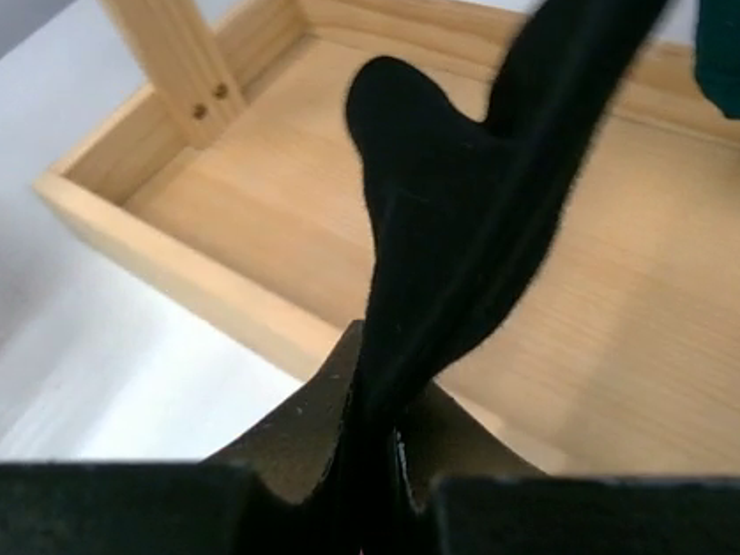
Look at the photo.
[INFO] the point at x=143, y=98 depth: 0.437 m
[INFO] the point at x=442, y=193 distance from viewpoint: 0.120 m
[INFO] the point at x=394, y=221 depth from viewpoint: 0.124 m
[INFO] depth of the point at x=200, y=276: 0.332 m
